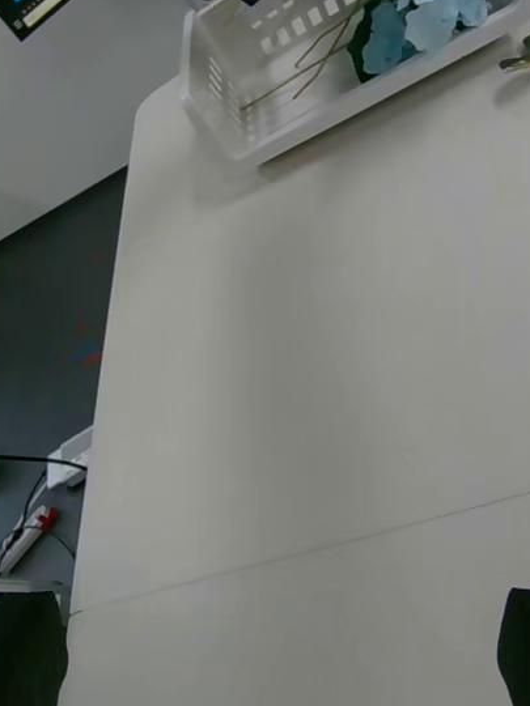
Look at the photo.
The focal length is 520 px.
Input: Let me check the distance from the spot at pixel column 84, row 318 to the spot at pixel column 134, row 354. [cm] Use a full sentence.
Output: The distance separating the spot at pixel column 84, row 318 and the spot at pixel column 134, row 354 is roughly 164.0 cm.
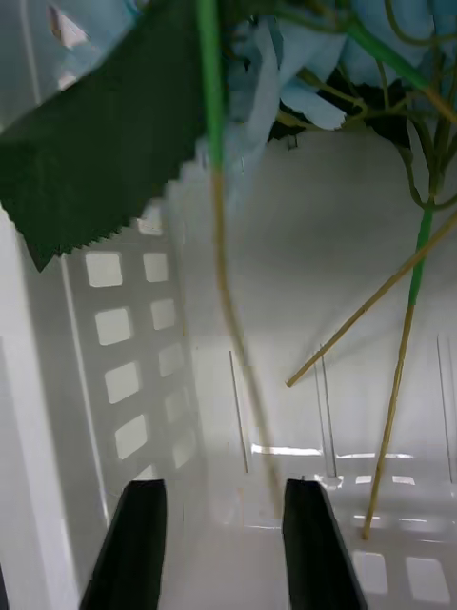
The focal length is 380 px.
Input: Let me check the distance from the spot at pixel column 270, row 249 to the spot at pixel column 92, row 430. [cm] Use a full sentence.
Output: The distance separating the spot at pixel column 270, row 249 and the spot at pixel column 92, row 430 is roughly 12.3 cm.
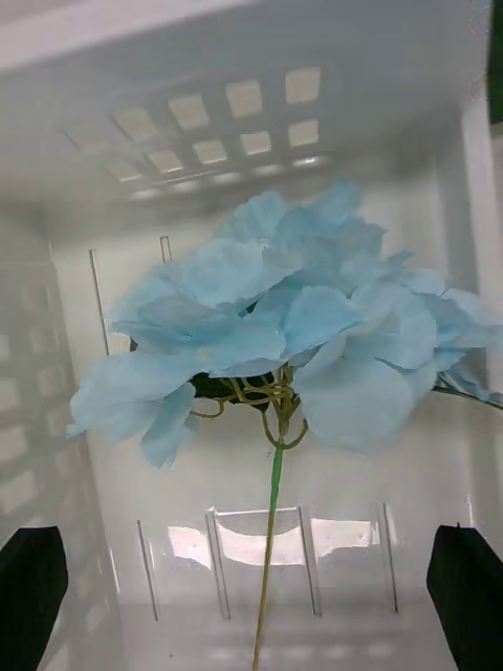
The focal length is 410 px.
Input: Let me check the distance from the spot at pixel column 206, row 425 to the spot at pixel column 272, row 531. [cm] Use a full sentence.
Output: The distance separating the spot at pixel column 206, row 425 and the spot at pixel column 272, row 531 is roughly 7.9 cm.
